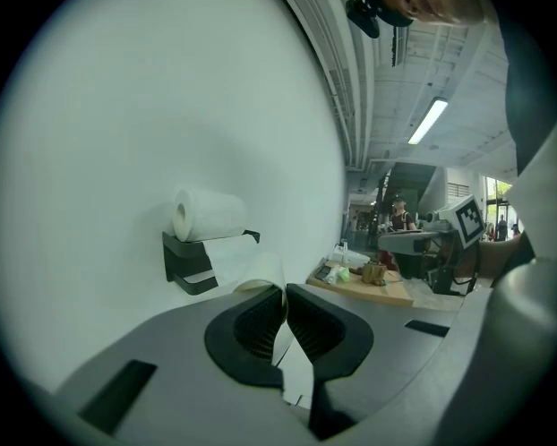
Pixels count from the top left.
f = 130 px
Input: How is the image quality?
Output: Slightly soft, with dark corners.
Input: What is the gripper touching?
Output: It is gripping the loose end of the white paper.
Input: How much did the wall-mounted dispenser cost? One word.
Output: Unknown
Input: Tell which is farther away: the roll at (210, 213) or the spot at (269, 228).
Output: The spot at (269, 228)
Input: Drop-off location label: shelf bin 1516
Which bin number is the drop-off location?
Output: The drop-off location is bin 1516.
